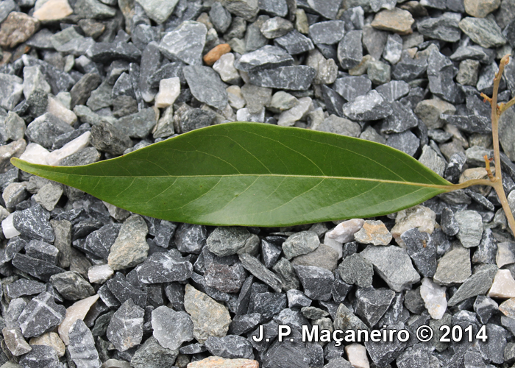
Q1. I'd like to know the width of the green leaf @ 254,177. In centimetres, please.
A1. 3.0 cm.

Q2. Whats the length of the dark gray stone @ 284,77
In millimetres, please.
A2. 23 mm.

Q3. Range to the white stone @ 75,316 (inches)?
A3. 6.8 in.

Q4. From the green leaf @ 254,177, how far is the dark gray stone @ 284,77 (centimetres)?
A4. 4.3 cm.

